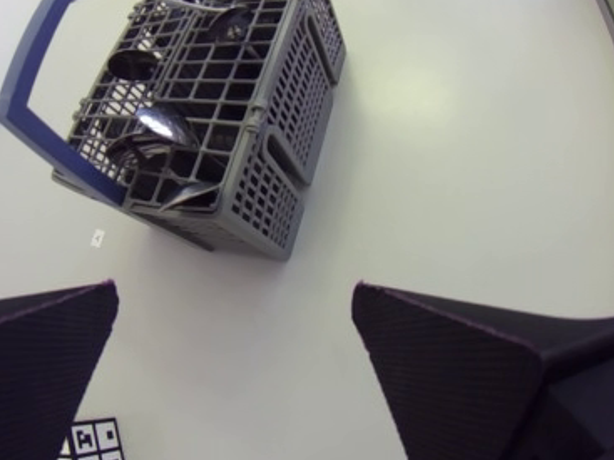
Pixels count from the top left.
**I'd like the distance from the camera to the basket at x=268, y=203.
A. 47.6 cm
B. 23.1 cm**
B

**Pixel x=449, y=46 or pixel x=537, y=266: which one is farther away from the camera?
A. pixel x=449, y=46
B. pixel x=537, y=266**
A

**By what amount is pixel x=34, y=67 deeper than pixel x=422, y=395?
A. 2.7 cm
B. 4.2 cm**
B

